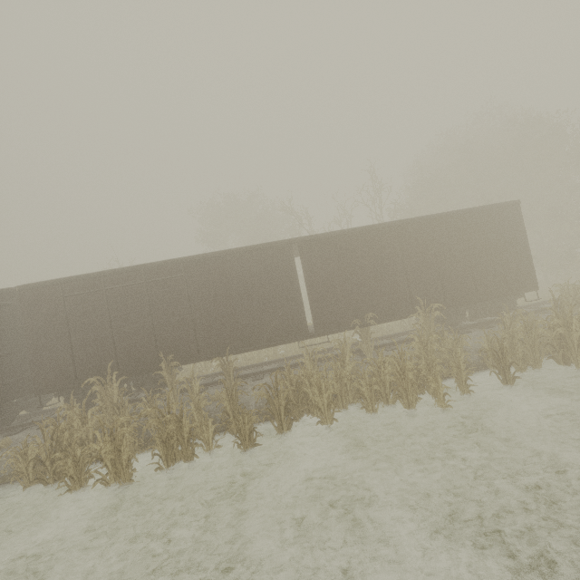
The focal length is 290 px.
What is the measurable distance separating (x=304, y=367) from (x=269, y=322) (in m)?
2.44

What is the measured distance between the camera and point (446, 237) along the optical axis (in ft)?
36.8

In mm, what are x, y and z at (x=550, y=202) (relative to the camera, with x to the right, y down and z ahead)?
(21422, -7190, 23844)

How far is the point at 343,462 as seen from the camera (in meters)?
6.31

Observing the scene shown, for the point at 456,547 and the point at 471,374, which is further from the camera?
the point at 471,374

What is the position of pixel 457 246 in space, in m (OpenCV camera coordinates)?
(6.48, -1.67, 11.23)

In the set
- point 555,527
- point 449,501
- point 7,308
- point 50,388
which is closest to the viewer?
point 555,527

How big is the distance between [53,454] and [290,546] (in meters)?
5.89

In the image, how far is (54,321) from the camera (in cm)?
962

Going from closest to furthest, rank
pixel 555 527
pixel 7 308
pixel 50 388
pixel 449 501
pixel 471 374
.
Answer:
pixel 555 527 < pixel 449 501 < pixel 471 374 < pixel 50 388 < pixel 7 308

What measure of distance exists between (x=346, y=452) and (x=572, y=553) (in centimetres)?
382

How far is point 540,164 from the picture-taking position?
70.6 ft

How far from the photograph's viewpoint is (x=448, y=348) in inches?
374

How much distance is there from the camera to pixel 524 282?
37.6 ft

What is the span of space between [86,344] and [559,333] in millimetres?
14530

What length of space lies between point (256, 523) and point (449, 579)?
3.02 meters

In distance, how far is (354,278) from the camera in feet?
35.2

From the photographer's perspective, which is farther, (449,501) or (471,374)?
(471,374)

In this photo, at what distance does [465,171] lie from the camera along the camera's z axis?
23766 millimetres

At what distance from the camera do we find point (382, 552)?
13.4ft

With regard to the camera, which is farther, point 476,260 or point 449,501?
point 476,260

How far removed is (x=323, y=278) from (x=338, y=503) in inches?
271
